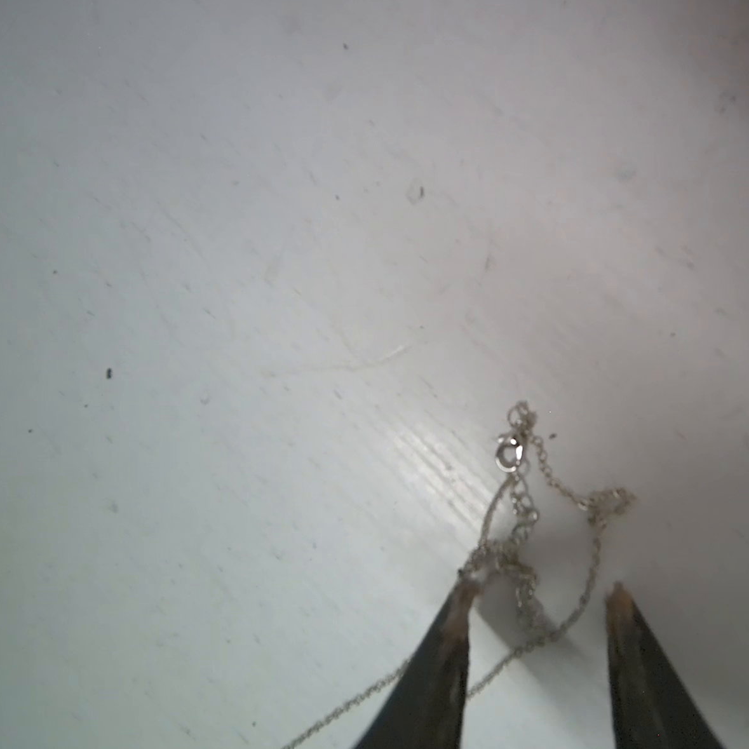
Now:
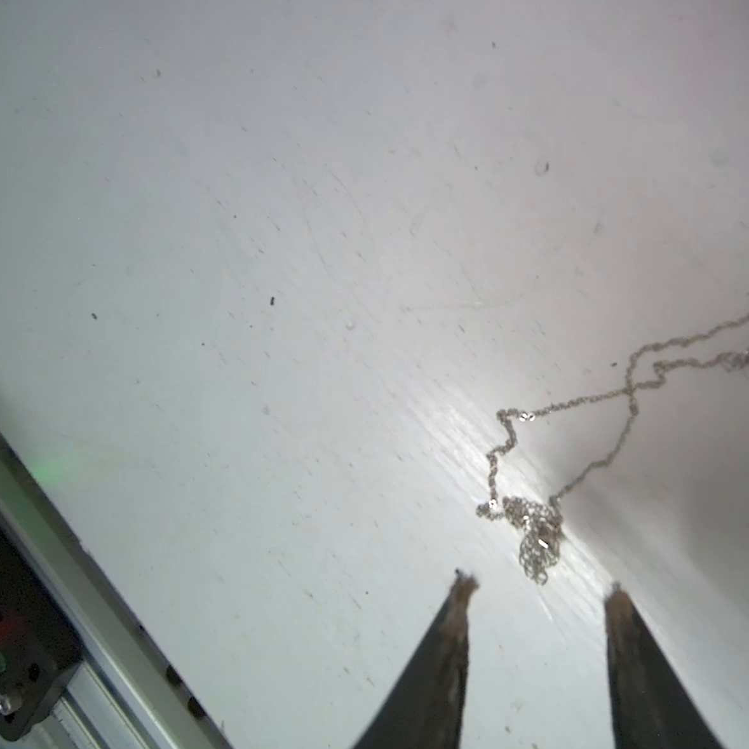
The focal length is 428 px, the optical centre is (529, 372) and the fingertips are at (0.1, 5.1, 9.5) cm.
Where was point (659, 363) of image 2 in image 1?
[579, 425]
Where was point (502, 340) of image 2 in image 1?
[387, 408]
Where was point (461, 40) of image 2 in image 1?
[305, 43]
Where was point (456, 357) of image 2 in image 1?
[334, 430]
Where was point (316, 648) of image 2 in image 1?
out of view
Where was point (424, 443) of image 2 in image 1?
[305, 538]
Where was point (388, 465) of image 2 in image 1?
[265, 566]
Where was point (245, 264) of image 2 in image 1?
[73, 329]
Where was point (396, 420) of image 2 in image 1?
[269, 511]
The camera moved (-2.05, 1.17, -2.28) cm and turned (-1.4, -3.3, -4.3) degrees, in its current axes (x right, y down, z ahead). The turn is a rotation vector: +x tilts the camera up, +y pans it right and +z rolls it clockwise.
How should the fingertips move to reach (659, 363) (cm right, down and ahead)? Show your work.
Match in image 1: (579, 425)
Lens distortion: small
Without the rotation = (579, 425) rotated by (1.4, 3.3, 4.3) degrees = (600, 419)
Parallax in x = 600 − 659 = -59 px
Pixels from centre = 600 − 529 = 71 px
Depth = (focal length × move right − pixels from centre × move ahead) ÷ parallax = (428 × (-2.05) − 71 × (-2.28)) ÷ (-59) = (-877.4 − (-161.88)) ÷ (-59) = -715.52 ÷ (-59) = 12.1 cm
Right of the camera = (x − centre x) × depth ÷ focal length = (659 − 529) × 12.1 ÷ 428 = 3.7 cm
Down from the camera = (y − centre y) × depth ÷ focal length = (363 − 372) × 12.1 ÷ 428 = -0.3 cm
Offset = (right, down, depth) − fingertips = (3.7, -0.3, 12.1) − (0.1, 5.1, 9.5) = (3.6, -5.4, 2.6) cm
Between the fingers? no
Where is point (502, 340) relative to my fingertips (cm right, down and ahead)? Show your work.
Match in image 1: (387, 408)
Lens distortion: small
Without the rotation = (387, 408) rotated by (1.4, 3.3, 4.3) degrees = (412, 387)
Parallax in x = 412 − 502 = -90 px
Pixels from centre = 412 − 529 = -117 px
Depth = (focal length × move right − pixels from centre × move ahead) ÷ parallax = (428 × (-2.05) − (-117) × (-2.28)) ÷ (-90) = (-877.4 − 266.76) ÷ (-90) = -1144.16 ÷ (-90) = 12.7 cm
Right of the camera = (x − centre x) × depth ÷ focal length = (502 − 529) × 12.7 ÷ 428 = -0.8 cm
Down from the camera = (y − centre y) × depth ÷ focal length = (340 − 372) × 12.7 ÷ 428 = -0.9 cm
Offset = (right, down, depth) − fingertips = (-0.8, -0.9, 12.7) − (0.1, 5.1, 9.5) = (-0.9, -6.0, 3.2) cm
Between the fingers? no
